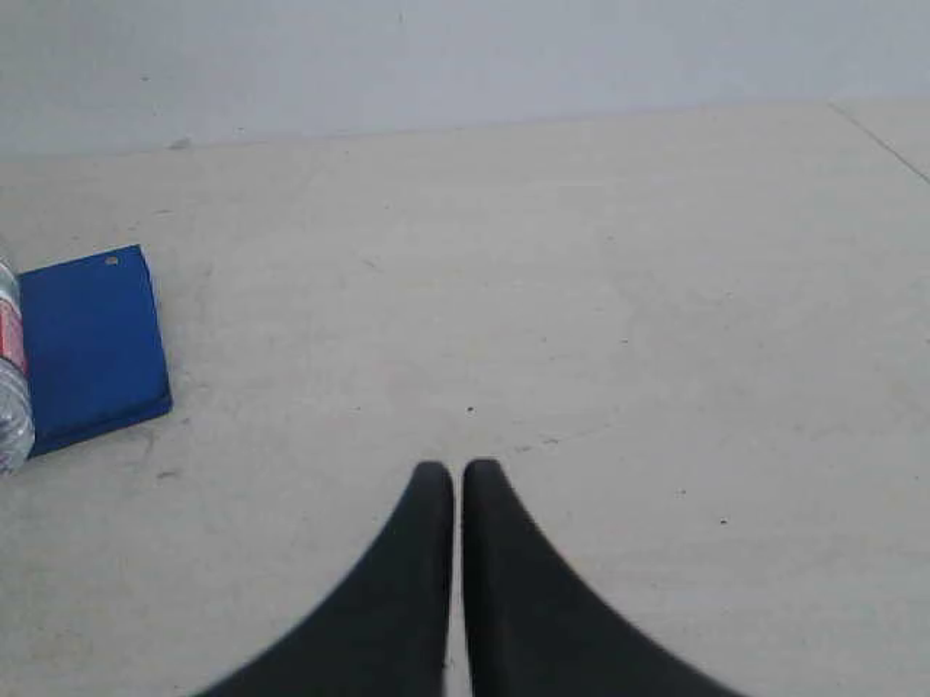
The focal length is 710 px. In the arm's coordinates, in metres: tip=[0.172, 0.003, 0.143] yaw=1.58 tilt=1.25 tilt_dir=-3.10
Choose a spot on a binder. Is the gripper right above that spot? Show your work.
Binder: pixel (86, 349)
Spot straight below the gripper: below the picture
Offset right in the picture ≈ -0.222 m
Offset up in the picture ≈ 0.235 m
Picture right, in the arm's axes = (cos(yaw), sin(yaw)) = (cos(1.58), sin(1.58)) = (-0.009, 1.000)
Picture up, in the arm's axes = (-sin(yaw), cos(yaw)) = (-1.000, -0.009)
Move = offset right × picture right + offset up × picture up = -0.222 × (-0.009, 1.000) + 0.235 × (-1.000, -0.009) = (-0.233, -0.224) m
Goal = tip + move = (0.172, 0.003) + (-0.233, -0.224) = (-0.061, -0.221) m
Distance to move = √((-0.233)² + (-0.224)²) = 0.323 m
Lined up (within 0.02 m)? 0.323 ≥ 0.02, so no
